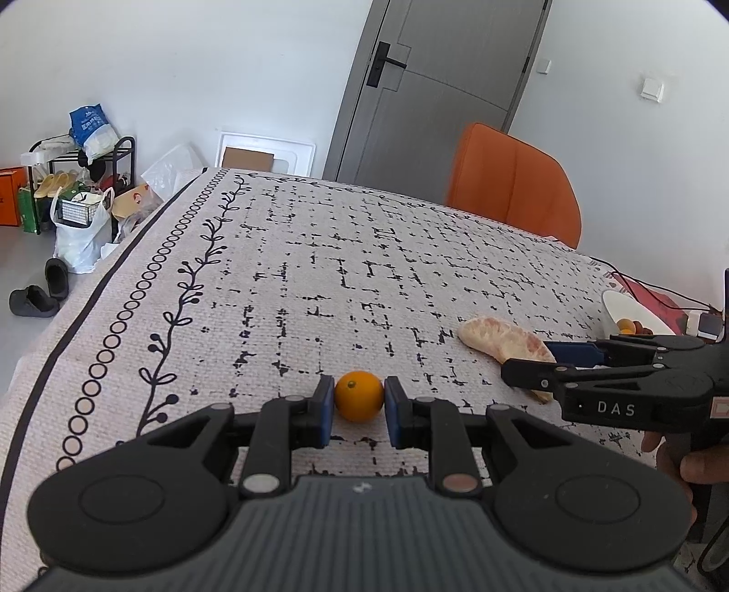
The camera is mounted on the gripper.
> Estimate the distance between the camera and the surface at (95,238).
Approximately 1101 mm
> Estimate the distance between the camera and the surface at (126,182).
Approximately 1326 mm
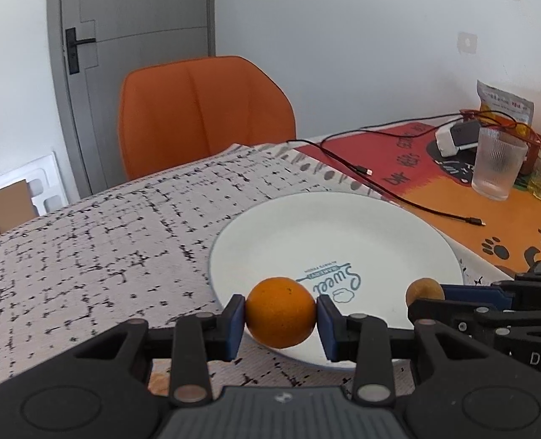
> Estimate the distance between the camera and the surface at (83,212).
Approximately 372 mm
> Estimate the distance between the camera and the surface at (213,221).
Approximately 347 mm
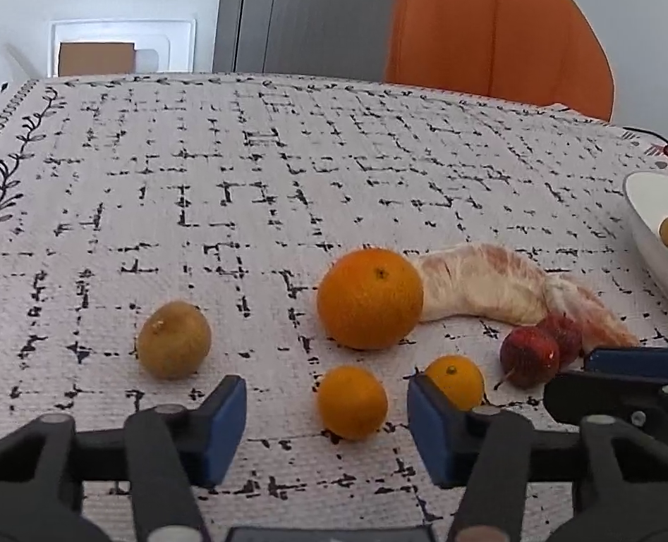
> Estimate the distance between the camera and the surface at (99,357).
Approximately 178 mm
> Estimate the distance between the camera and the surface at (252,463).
Approximately 160 mm
